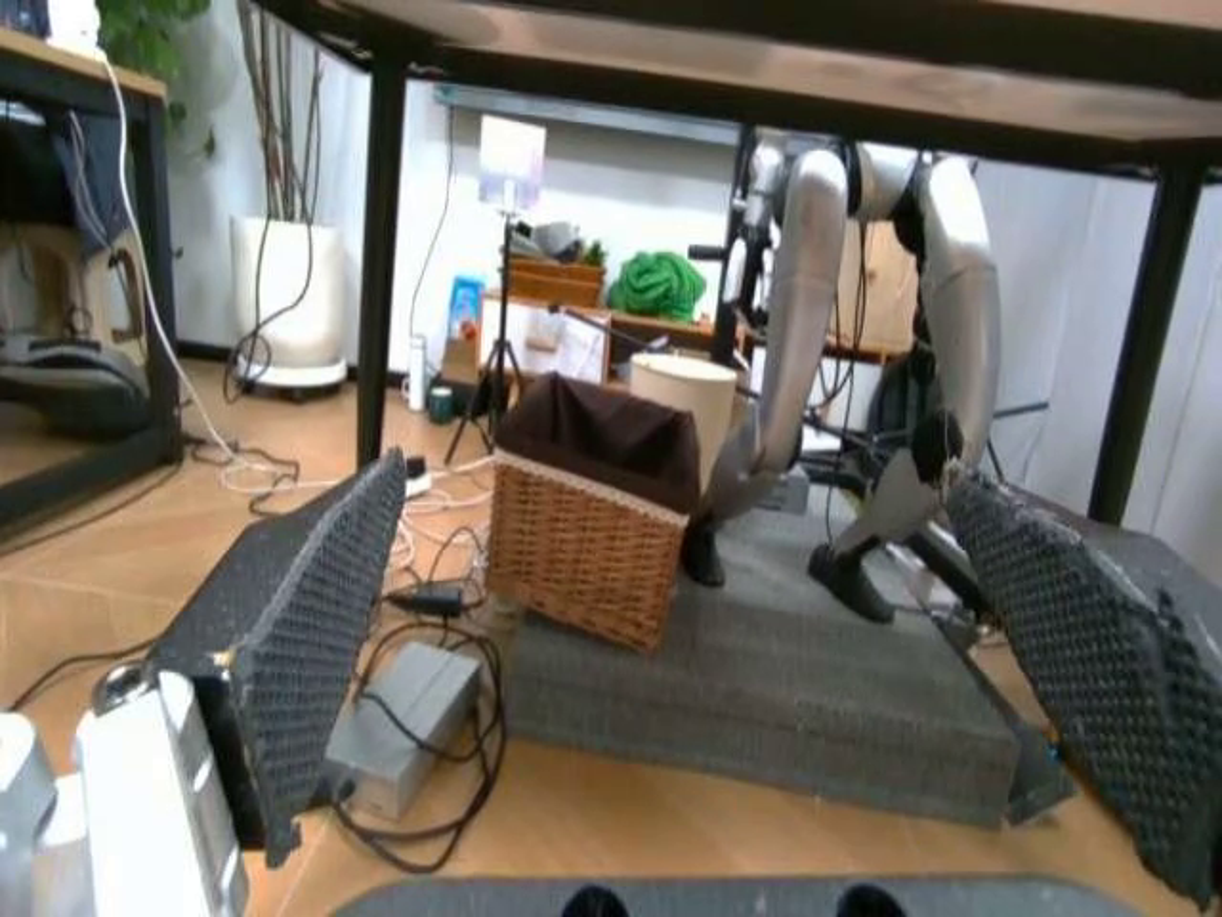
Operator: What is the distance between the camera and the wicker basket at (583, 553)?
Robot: About 37.8 inches
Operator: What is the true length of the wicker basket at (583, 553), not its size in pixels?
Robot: About 11.3 inches
